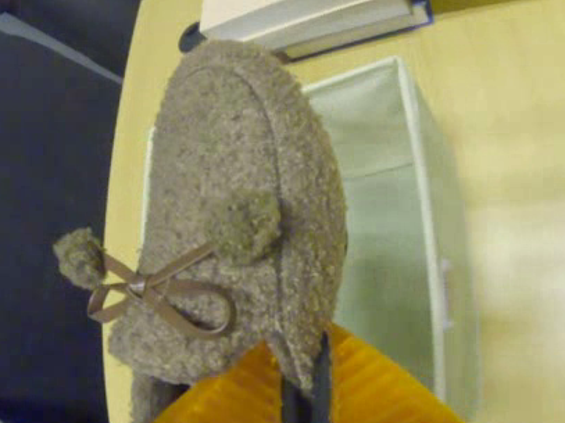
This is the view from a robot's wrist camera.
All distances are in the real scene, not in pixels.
point-to-point distance pixel [403, 415]–pixel [550, 398]: 307 mm
point-to-point distance pixel [497, 100]–pixel [512, 243]: 147 mm
point-to-point distance pixel [533, 199]–pixel [496, 27]: 197 mm
lens-to-pixel [550, 398] distance: 301 mm
pixel [403, 415] depth from viewpoint: 97 mm
estimated depth of pixel [497, 100]: 366 mm
